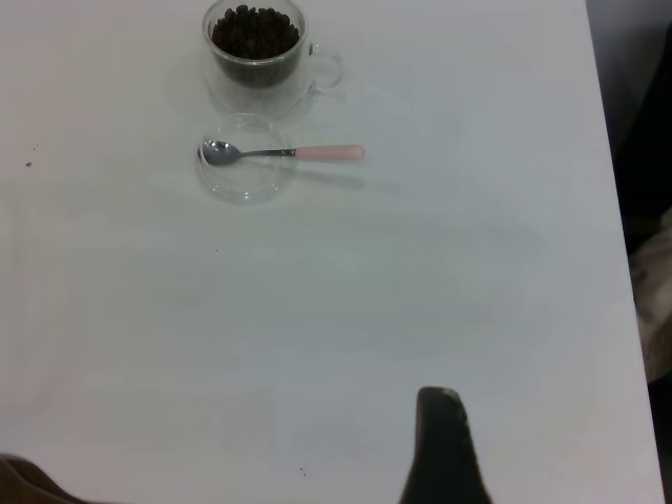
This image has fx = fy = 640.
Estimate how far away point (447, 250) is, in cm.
53.1
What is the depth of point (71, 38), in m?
0.63
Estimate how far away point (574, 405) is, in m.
0.47
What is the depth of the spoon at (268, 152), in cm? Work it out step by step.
Actual size ≈ 14.4 cm
Opposite edges: (202, 152), (364, 152)
Size in pixels = 364 - 202 = 162 px
Depth = focal length * actual size / size in pixels = 640 * 14.4 / 162 = 56.9 cm
